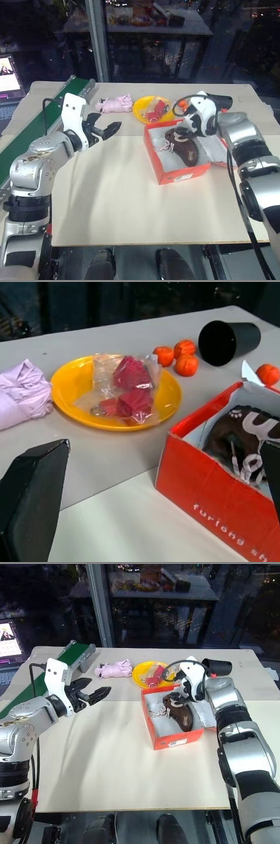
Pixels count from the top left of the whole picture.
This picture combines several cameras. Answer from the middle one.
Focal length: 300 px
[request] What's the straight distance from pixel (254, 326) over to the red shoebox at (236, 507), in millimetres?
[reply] Around 451 mm.
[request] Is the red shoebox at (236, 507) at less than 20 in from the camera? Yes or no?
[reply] Yes.
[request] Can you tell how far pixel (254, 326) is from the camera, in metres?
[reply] About 0.591 m from the camera.
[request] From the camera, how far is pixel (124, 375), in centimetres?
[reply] Its depth is about 43.8 cm.
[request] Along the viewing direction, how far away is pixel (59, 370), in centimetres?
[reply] About 45.5 cm from the camera.
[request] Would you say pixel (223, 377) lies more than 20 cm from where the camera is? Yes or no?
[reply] Yes.
